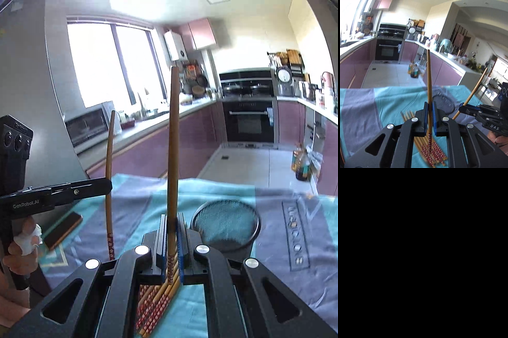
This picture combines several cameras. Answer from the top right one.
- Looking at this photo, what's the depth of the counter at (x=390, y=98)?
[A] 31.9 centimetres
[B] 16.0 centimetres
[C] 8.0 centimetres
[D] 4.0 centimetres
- A
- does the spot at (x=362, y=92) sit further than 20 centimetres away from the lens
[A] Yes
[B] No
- A
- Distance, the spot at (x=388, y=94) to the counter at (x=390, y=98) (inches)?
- 0.9 inches
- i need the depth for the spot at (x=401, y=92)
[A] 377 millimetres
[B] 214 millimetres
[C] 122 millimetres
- A
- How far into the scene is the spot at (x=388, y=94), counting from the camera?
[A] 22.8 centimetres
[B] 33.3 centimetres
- B
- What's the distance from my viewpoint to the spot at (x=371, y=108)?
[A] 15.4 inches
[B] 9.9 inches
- B
